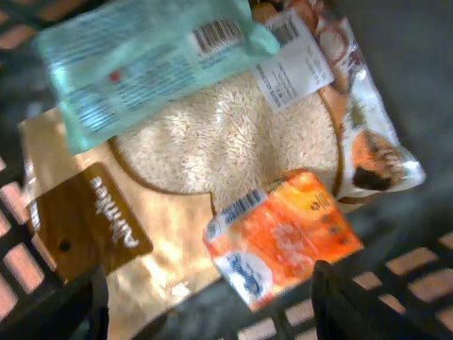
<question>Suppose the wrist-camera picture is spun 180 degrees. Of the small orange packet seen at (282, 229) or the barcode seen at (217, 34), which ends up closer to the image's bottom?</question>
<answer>The barcode.</answer>
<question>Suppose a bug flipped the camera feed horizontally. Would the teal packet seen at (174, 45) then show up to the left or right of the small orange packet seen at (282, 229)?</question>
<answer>Right.</answer>
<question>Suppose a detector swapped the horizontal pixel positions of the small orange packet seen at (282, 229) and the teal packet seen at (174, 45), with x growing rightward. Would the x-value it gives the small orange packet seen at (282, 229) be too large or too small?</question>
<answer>Too small.</answer>
